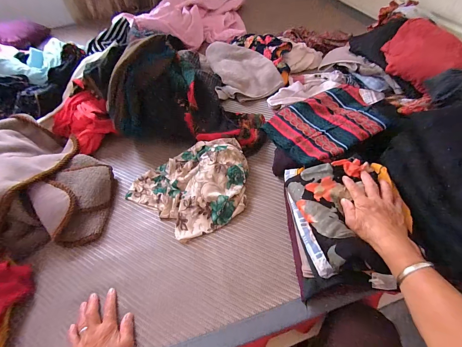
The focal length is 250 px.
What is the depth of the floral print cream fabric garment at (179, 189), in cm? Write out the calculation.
Opposite edges: (127, 199), (234, 138)
True size ≈ 31.7 cm
Size in the image = √((234 − 127)² + (199 − 138)²) = 123 px
Depth = focal length × true size / size in the image = 250 × 31.7 / 123 = 64.4 cm
